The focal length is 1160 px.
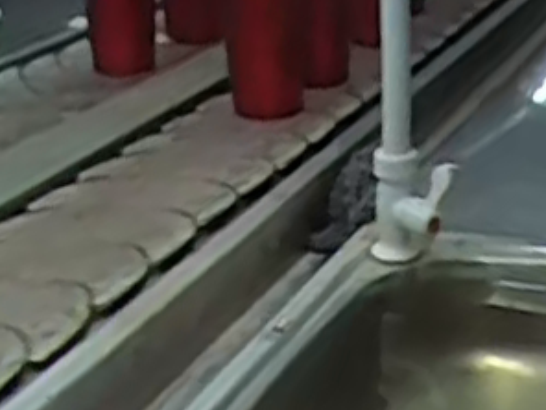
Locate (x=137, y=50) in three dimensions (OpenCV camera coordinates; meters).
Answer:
(-0.173, -0.198, 1.538)

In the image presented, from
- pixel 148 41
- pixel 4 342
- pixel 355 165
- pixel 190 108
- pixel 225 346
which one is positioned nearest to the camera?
pixel 4 342

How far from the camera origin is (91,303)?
843 mm

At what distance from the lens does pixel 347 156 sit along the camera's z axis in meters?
1.123

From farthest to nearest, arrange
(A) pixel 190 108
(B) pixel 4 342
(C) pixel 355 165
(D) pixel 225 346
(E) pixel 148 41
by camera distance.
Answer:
(E) pixel 148 41 → (A) pixel 190 108 → (C) pixel 355 165 → (D) pixel 225 346 → (B) pixel 4 342

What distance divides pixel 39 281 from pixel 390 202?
28.4 cm

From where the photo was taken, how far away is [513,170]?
1.092 meters

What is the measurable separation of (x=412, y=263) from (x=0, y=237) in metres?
0.346

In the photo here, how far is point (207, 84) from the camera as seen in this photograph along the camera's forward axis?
128.0cm

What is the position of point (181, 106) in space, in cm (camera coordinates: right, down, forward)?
(-9.6, -10.5, 126.0)

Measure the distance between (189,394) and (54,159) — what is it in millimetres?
425

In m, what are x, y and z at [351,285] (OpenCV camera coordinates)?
(0.063, 0.065, 0.941)

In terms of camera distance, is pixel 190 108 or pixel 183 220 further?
pixel 190 108

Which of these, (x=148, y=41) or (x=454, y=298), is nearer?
(x=454, y=298)

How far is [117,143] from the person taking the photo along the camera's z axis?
119.6 cm

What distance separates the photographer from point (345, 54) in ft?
5.331

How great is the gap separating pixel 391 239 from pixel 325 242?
11.7 centimetres

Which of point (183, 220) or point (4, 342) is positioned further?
point (183, 220)

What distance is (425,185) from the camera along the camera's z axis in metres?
0.941

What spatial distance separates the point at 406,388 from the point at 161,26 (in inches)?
35.49

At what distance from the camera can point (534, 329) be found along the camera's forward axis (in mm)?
961

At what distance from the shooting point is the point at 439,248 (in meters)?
0.958

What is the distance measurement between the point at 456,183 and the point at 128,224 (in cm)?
32.5
